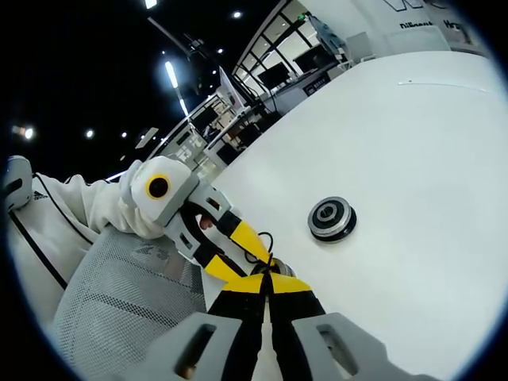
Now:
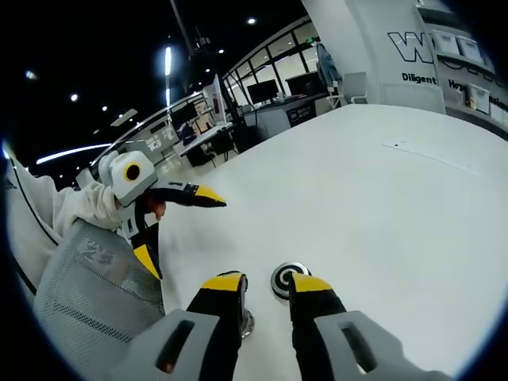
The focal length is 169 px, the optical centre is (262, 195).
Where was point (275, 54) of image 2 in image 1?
[274, 39]
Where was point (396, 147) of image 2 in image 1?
[410, 82]
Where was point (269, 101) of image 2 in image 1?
[283, 83]
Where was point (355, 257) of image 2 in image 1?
[398, 181]
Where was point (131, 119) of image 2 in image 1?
[154, 137]
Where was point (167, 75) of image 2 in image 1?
[175, 87]
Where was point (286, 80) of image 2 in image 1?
[294, 60]
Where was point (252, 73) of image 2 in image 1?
[259, 63]
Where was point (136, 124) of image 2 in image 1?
[160, 140]
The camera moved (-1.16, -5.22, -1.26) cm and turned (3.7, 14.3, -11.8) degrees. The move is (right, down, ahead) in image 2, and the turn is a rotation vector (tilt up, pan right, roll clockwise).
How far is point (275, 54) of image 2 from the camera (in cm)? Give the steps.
In image 1: (274, 39)
Lens distortion: too large to triangulate
Depth ≈ 298.3 cm
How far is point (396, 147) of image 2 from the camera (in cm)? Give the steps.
In image 1: (410, 82)
Lens distortion: too large to triangulate
Depth ≈ 30.7 cm
